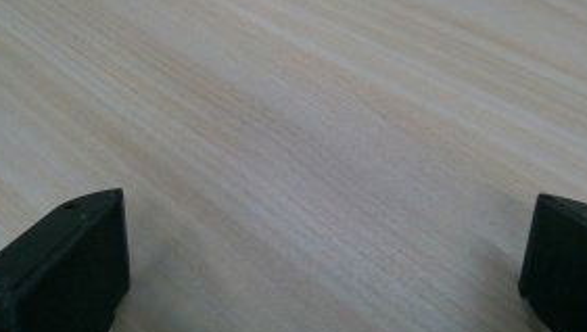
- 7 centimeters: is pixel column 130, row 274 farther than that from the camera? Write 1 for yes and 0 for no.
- 1
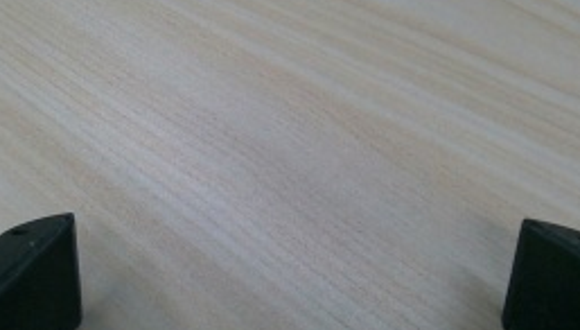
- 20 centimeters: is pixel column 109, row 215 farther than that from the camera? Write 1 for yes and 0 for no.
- 0
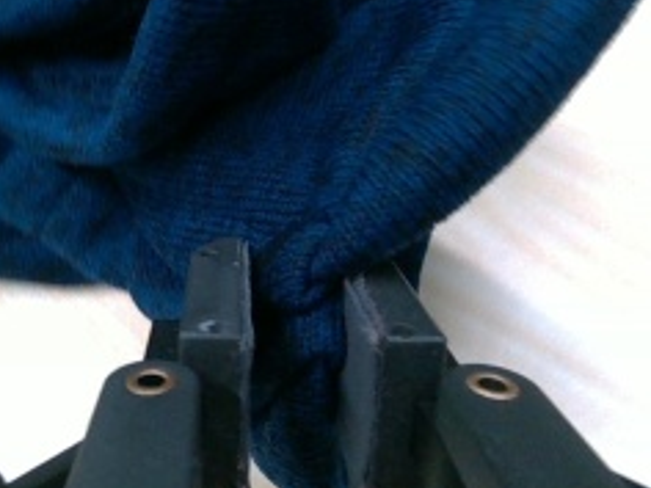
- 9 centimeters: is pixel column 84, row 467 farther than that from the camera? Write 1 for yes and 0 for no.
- 0
